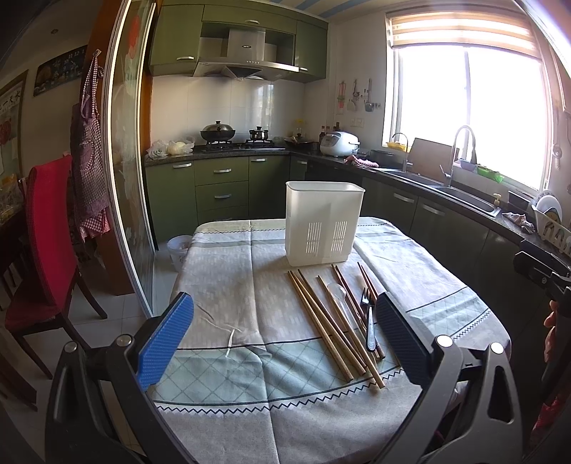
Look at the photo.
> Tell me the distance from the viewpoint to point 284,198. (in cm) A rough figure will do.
212 cm
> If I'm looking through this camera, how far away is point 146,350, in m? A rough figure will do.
0.06 m
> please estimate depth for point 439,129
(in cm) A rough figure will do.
124 cm
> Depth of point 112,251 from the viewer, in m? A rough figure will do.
1.05 m
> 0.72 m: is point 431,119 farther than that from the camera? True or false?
true
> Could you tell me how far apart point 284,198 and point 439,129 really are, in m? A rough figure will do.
1.55 m
